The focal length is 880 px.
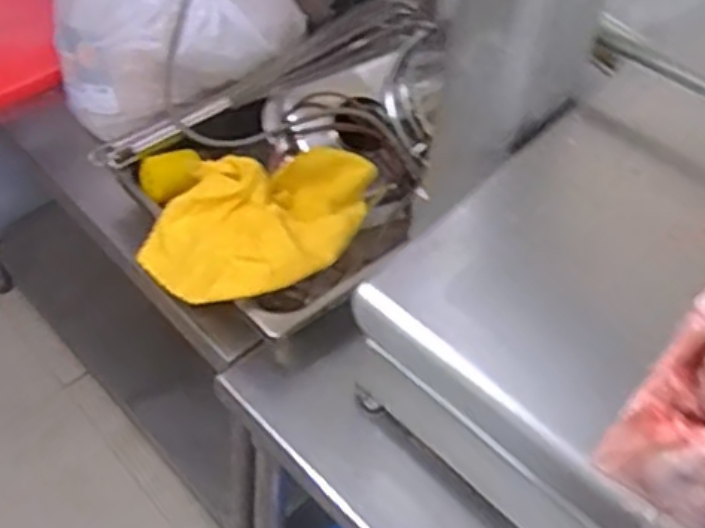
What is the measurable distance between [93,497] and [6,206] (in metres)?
0.762

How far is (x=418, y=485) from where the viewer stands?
89.0 cm

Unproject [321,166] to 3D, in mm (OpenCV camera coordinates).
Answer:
(-39, -114, 1018)

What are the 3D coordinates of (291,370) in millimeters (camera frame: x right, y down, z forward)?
(-71, 113, 971)

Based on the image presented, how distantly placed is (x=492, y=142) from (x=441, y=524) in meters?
0.402

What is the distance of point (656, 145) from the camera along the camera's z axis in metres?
0.621

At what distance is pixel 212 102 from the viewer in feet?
3.506

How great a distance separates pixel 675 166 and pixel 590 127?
60mm

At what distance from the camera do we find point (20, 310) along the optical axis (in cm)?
202.7

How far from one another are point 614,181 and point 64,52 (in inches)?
29.41

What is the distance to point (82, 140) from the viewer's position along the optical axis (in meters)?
1.125

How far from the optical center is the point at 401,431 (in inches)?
35.30

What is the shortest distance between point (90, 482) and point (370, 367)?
1095mm

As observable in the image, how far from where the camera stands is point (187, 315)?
1.001 metres

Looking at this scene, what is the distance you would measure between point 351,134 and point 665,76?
45.9 cm

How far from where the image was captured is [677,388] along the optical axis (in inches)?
17.94

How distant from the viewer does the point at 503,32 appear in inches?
22.63

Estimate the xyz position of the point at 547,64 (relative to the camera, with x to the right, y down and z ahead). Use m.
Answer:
(0.125, -0.133, 0.601)
